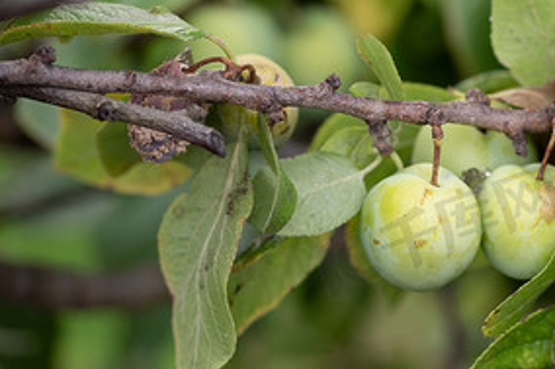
Query: Find the distance between the unripe green fruit at [421, 227] and the pair of green plum at [464, 217]. [centimetres] No need to be exact. Number only.
Result: 1
Query: I'd like to know the distance between the brown twig at [126, 114] and the fruit stem at [548, 151]. [centimetres] No need to be exact. Number only.
Result: 11
Query: Given 20 centimeters, is the green leaf at [204, 264] nearer the camera than that? Yes or no?
Result: No
